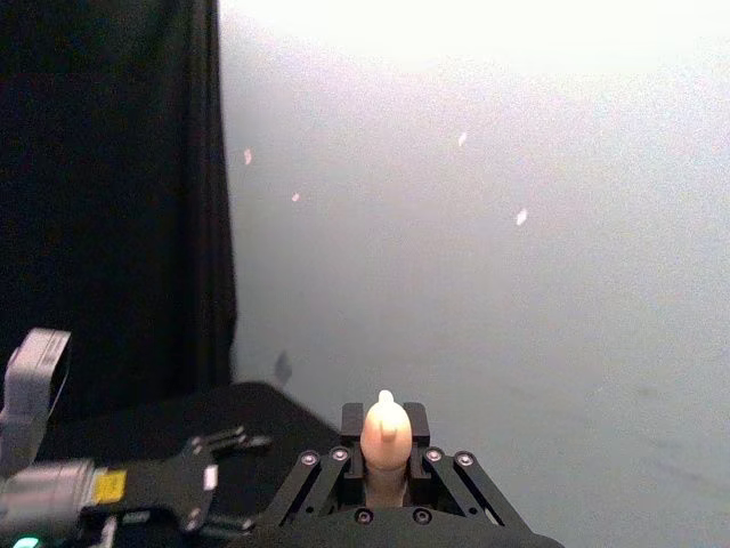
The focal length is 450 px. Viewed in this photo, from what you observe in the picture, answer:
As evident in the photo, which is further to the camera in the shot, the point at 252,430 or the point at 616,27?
the point at 252,430

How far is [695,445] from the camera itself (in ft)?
1.153

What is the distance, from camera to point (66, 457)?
25.39 inches

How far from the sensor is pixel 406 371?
600 millimetres

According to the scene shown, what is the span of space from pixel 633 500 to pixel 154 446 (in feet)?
2.032

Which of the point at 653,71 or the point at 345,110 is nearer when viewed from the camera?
the point at 653,71

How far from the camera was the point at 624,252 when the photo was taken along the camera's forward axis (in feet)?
1.248

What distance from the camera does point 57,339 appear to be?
28.6 centimetres

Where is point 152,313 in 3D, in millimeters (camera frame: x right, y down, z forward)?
(-445, 83, 949)

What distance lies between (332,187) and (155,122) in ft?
1.518

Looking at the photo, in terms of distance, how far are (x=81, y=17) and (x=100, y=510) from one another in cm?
85.3

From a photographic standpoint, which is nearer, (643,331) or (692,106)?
(692,106)

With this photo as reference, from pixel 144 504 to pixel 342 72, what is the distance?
0.581m

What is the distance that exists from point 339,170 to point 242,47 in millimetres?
409

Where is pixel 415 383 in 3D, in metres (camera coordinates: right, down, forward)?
(0.070, 0.142, 0.588)

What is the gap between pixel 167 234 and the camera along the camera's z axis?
3.107 ft

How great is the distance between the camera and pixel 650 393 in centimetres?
37.3

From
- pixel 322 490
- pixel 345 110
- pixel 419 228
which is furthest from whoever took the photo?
pixel 345 110

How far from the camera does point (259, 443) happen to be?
42.7 centimetres

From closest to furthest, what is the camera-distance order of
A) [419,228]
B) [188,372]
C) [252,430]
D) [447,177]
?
[447,177]
[419,228]
[252,430]
[188,372]

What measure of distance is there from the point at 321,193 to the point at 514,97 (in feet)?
1.160

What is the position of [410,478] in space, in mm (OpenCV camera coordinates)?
(14, 62, 135)

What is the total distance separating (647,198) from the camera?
36.3 cm
